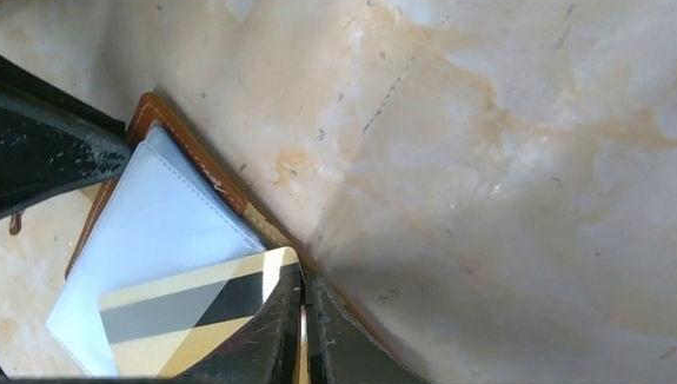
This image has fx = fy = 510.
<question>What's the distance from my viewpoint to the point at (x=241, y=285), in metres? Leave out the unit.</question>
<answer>0.16</answer>
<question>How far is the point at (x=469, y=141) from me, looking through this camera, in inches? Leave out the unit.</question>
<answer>5</answer>
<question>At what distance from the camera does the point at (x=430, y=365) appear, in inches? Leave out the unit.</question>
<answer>5</answer>
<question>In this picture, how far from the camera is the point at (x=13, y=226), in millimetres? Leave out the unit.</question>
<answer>243</answer>
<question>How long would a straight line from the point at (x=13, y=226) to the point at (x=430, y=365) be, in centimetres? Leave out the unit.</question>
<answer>22</answer>
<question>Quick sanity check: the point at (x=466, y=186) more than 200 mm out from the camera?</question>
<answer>no</answer>
